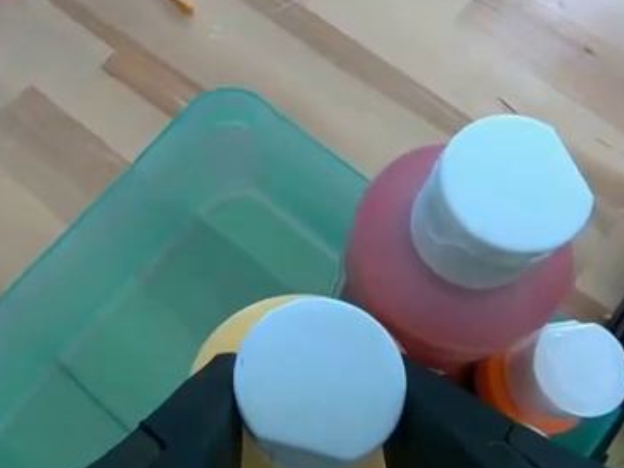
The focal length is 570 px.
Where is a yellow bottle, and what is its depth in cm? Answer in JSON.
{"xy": [318, 384], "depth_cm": 8.7}
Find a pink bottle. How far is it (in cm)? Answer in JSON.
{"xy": [472, 213], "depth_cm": 9.3}
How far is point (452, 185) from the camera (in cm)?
9.5
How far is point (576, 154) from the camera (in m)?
0.282
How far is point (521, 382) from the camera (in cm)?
16.0
